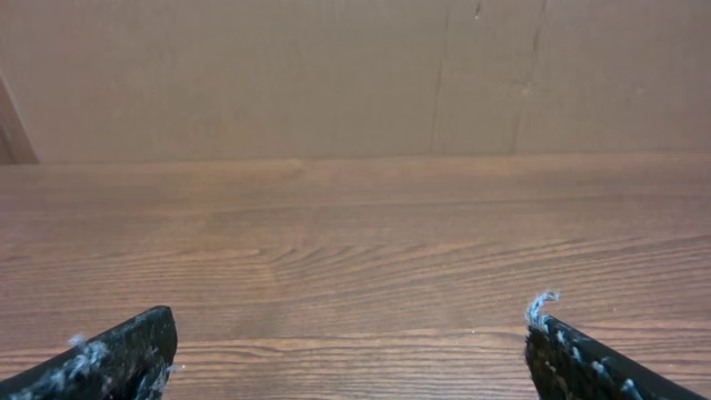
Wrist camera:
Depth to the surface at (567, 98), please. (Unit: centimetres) 60 cm
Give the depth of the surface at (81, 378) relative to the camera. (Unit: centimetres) 6 cm
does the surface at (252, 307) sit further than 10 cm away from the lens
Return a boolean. true
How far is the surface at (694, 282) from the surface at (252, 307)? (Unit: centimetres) 43 cm
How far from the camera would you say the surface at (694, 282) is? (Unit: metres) 0.35 m
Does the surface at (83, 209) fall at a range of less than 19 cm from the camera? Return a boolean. false
